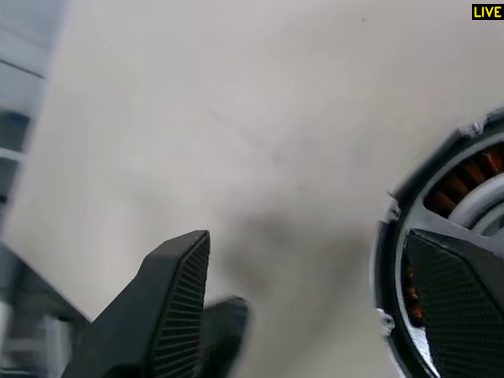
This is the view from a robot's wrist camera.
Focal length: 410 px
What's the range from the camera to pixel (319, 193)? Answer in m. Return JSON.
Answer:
{"result_m": 0.185}
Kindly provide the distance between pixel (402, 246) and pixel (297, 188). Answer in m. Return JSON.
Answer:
{"result_m": 0.079}
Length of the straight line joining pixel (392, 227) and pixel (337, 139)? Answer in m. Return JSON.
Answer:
{"result_m": 0.068}
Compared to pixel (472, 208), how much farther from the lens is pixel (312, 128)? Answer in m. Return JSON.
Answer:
{"result_m": 0.085}
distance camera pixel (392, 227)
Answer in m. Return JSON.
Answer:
{"result_m": 0.126}
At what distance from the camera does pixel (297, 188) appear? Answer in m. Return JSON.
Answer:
{"result_m": 0.195}
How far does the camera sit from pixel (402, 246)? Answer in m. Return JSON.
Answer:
{"result_m": 0.122}
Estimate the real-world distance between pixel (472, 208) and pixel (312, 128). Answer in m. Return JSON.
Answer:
{"result_m": 0.097}
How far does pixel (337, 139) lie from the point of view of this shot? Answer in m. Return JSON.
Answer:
{"result_m": 0.184}
